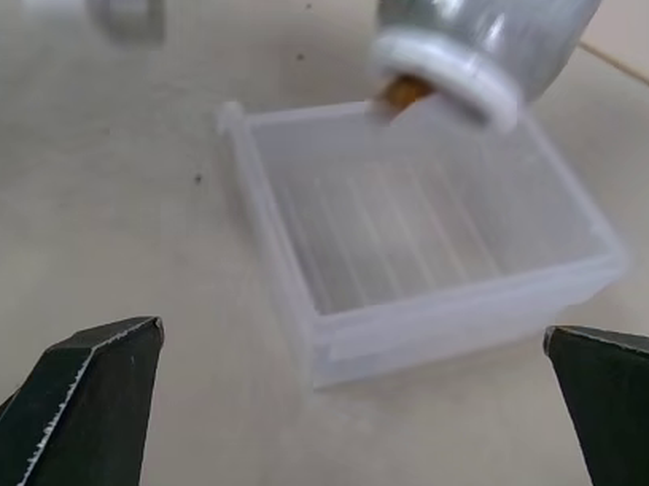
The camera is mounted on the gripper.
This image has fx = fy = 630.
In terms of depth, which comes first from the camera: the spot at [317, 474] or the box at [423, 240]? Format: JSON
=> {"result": "spot at [317, 474]"}
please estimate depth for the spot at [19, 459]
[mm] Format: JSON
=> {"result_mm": 59}
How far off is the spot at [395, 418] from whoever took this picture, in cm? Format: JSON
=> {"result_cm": 18.8}
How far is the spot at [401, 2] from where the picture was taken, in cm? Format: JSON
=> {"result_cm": 14.5}
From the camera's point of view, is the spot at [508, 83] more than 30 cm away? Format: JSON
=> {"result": false}
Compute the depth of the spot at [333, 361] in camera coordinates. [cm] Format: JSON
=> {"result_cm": 18.4}
